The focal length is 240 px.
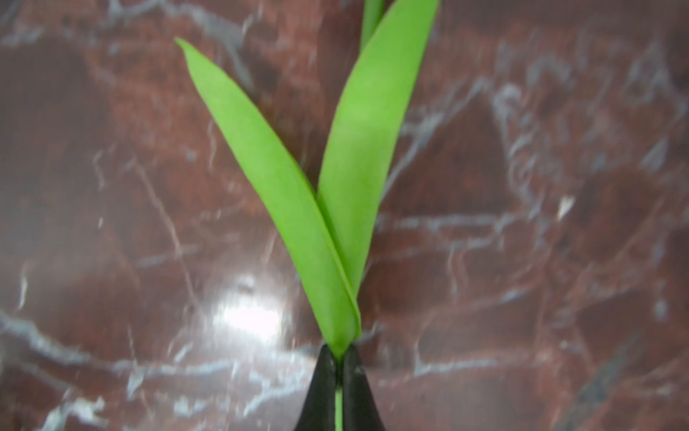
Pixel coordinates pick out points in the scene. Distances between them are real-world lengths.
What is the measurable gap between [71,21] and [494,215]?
153 mm

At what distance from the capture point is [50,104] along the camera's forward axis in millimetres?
84

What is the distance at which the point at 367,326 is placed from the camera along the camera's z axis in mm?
94

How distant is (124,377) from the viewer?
0.105m

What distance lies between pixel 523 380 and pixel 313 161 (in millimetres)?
113

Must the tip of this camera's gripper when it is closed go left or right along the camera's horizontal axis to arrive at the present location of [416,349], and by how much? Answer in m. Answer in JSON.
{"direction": "right", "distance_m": 0.032}

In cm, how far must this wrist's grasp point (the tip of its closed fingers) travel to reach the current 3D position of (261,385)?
3.5

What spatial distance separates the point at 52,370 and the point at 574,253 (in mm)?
216

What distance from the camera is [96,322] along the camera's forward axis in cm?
10.1

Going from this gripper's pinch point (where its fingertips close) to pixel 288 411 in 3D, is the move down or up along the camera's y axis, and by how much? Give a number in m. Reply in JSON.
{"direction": "down", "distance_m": 0.027}

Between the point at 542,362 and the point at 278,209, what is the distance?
0.113 m

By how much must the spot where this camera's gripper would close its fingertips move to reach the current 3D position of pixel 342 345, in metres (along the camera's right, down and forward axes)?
(0.004, -0.007, -0.006)

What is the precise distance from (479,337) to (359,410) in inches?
2.27

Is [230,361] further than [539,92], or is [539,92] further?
[230,361]

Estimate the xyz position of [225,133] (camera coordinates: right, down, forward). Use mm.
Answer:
(-36, -26, 79)

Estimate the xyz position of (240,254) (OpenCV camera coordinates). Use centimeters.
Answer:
(-3.6, 1.3, 9.1)

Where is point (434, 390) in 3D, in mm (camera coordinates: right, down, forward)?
(40, 65, 98)

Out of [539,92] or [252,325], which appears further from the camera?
[252,325]

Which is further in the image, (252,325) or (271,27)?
(252,325)

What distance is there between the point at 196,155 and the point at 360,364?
0.087 meters

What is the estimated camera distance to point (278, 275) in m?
0.092

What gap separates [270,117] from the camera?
0.081 metres

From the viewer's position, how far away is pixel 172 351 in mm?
101

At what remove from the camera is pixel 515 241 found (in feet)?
0.277

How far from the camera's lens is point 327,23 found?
7.5 cm
